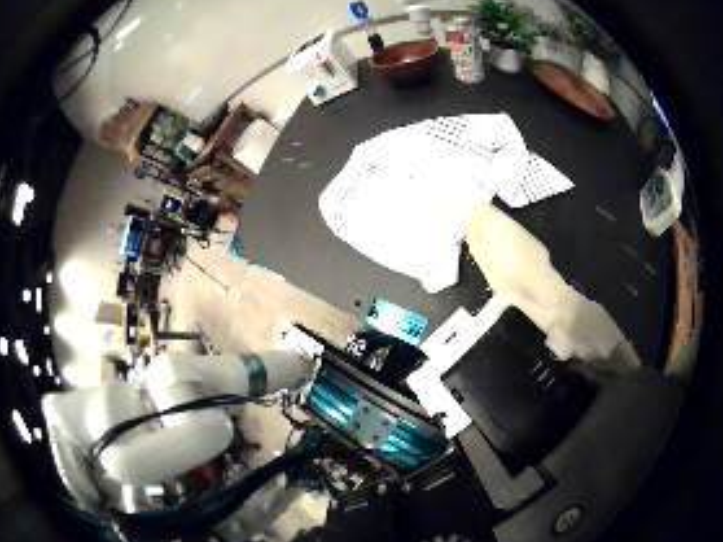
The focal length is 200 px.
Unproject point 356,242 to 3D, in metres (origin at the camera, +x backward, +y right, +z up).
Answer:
(-0.344, -0.009, 0.050)

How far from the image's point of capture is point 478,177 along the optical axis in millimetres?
262

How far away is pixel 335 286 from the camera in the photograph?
1.183 ft

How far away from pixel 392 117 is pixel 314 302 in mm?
1172

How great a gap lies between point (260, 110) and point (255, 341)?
180.9cm

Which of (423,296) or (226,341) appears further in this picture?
(226,341)

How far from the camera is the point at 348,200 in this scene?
370mm

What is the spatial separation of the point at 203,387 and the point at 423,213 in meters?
0.43

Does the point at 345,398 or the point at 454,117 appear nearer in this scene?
the point at 454,117

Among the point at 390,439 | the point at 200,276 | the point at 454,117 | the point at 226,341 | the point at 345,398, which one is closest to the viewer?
the point at 454,117

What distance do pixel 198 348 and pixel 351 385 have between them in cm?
262.7

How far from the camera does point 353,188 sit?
0.37 meters

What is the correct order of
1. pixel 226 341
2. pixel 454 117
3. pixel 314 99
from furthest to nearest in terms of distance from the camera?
pixel 226 341 > pixel 314 99 > pixel 454 117

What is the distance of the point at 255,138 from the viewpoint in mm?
870

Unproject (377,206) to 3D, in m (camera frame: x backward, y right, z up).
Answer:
(-0.342, 0.028, 0.115)

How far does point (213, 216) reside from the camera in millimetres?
2408

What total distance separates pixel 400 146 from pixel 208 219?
314.1 centimetres

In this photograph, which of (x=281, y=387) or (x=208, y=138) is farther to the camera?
(x=208, y=138)

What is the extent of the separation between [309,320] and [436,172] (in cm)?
123.3

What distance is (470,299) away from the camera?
0.26 meters

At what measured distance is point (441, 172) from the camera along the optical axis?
29.2cm

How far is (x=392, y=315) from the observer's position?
327mm

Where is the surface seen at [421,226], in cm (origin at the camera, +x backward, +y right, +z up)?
(-30.2, 9.4, 6.9)
